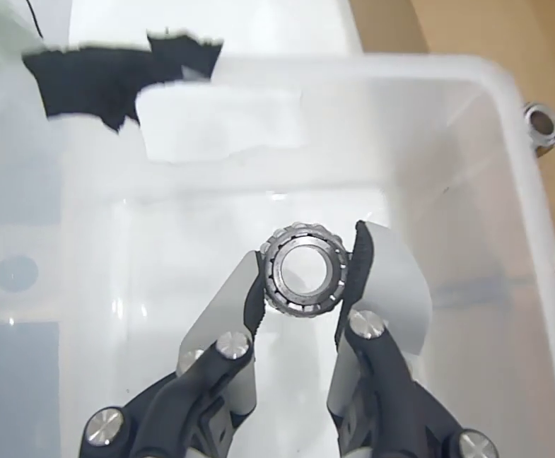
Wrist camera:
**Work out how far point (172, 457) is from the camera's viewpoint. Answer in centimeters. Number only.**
6.0

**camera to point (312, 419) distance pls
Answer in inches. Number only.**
7.0

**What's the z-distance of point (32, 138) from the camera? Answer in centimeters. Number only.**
13.4

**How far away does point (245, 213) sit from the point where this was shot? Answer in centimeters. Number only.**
20.9

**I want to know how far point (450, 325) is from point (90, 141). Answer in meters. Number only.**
0.190

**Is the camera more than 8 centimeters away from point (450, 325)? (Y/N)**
Y

